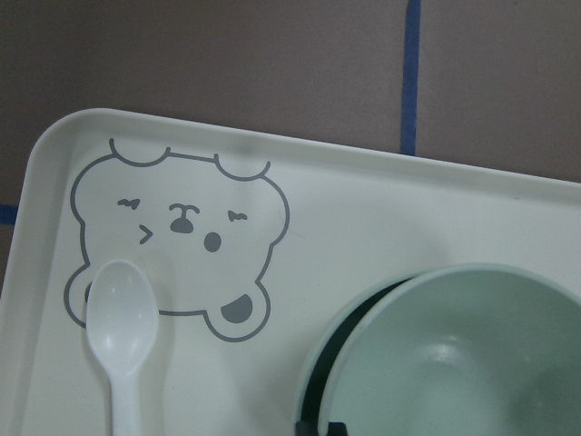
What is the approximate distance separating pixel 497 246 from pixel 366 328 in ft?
0.395

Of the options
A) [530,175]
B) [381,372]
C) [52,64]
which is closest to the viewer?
[381,372]

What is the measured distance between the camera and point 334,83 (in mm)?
253

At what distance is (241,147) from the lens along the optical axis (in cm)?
23.4

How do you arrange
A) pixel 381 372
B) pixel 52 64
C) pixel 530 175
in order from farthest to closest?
pixel 530 175 → pixel 52 64 → pixel 381 372

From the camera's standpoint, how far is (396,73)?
0.262 meters

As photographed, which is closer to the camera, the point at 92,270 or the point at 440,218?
the point at 92,270

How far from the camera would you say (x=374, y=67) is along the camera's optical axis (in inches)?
10.22

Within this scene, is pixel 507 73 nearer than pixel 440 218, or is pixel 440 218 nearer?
pixel 440 218

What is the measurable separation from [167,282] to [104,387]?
0.191 feet

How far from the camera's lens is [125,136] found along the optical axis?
224 mm

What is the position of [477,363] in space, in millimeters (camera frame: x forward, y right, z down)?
(213, 94, 72)

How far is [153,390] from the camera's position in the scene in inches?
8.27

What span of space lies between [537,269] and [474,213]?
0.174 feet

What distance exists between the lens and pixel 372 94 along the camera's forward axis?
10.11 inches

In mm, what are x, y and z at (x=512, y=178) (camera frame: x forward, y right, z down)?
(258, 136, -26)

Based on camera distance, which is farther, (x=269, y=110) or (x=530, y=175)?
(x=530, y=175)

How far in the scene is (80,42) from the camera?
0.229m

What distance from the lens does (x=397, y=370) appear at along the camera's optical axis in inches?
8.11

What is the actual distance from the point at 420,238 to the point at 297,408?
0.122 metres

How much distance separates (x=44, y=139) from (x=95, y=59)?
5.4 cm

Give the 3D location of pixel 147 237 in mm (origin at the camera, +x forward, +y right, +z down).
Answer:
(220, -75, 9)

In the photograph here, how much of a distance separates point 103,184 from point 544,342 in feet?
0.756
